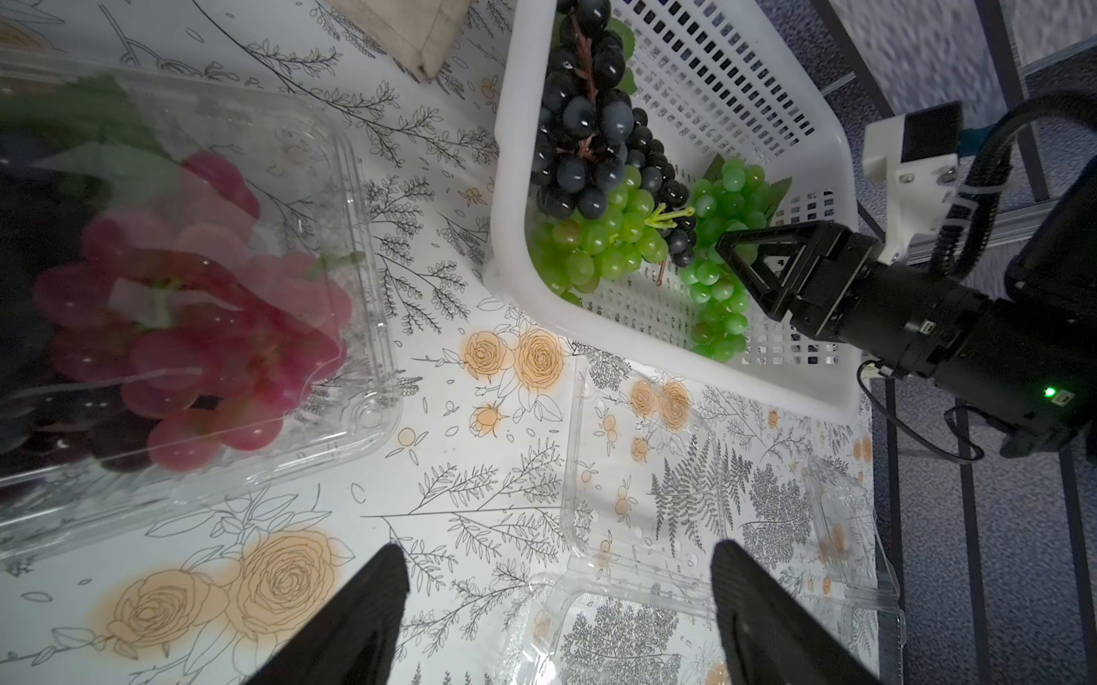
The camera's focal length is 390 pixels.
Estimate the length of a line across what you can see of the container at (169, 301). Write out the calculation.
Physical span ~ 17.6 cm
Edge pixels: (200, 81), (200, 502)
Span in pixels = 502 - 81 = 421 px
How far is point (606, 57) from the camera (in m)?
0.198
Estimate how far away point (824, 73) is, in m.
0.423
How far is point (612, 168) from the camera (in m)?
0.205
